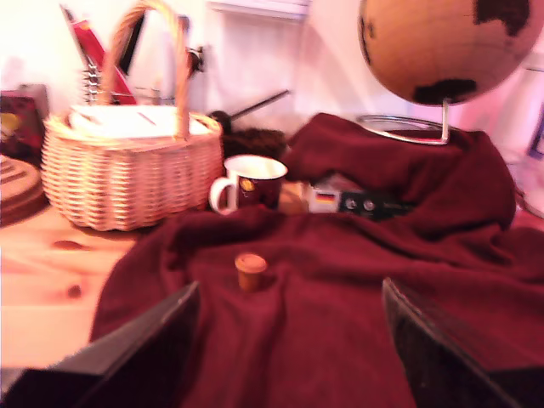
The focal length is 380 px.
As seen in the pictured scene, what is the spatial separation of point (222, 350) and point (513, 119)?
68.0cm

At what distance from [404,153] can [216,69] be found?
35.7 cm

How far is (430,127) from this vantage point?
0.68m

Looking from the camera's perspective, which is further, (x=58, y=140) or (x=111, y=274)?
(x=58, y=140)

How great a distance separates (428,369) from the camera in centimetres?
9.5

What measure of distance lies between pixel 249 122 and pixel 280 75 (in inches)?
4.02

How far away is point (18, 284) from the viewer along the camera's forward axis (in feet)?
1.23

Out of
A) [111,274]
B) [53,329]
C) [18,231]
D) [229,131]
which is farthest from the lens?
[229,131]

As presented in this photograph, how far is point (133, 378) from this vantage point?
0.280ft

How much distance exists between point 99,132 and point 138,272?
161mm

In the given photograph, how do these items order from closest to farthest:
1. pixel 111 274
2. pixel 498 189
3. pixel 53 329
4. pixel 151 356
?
pixel 151 356
pixel 53 329
pixel 111 274
pixel 498 189

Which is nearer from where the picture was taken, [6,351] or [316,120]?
[6,351]

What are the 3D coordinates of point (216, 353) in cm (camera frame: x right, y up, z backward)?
(-4.8, -12.0, -31.7)

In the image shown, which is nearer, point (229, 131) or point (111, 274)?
point (111, 274)

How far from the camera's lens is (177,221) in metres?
0.43

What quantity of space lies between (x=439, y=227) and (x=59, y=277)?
45.2cm

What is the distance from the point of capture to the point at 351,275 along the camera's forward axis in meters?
0.42

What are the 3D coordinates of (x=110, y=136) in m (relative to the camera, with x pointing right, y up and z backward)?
(-0.178, 0.077, -0.417)

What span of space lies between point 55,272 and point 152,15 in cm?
43.2

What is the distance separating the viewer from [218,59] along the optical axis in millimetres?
664

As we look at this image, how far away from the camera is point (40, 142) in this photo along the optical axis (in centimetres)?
57.3

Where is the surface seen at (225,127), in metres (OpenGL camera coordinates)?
(-0.083, 0.137, -0.653)

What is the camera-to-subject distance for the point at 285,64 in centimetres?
68.6
